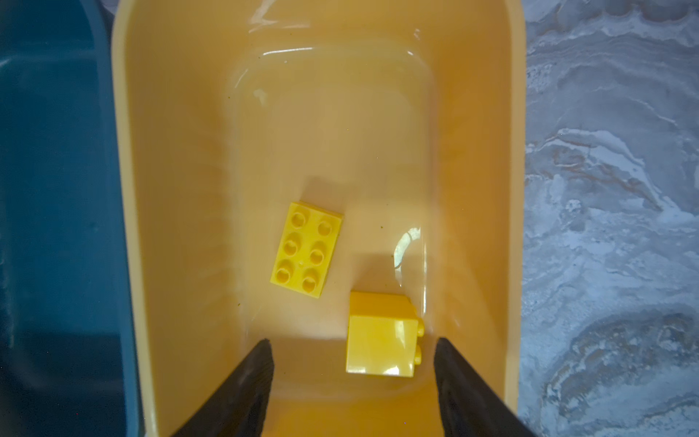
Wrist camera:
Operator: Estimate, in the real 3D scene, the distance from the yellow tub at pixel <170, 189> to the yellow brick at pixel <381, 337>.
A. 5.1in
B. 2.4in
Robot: A. 5.1in
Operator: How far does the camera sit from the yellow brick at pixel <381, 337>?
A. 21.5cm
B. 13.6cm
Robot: B. 13.6cm
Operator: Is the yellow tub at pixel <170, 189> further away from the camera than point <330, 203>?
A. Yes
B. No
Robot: B. No
